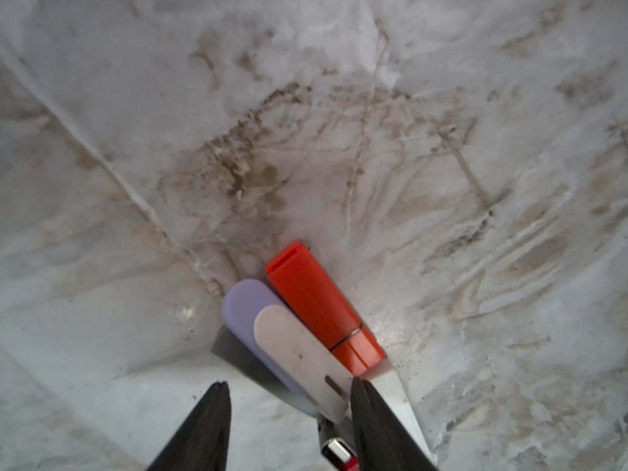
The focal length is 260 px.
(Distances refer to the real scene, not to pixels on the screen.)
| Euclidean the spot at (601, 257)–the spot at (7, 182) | 22.0 centimetres. |
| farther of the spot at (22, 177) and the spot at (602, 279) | The spot at (602, 279). |
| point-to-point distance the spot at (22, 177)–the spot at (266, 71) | 8.8 centimetres. |
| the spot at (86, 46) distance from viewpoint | 7.6 centimetres. |
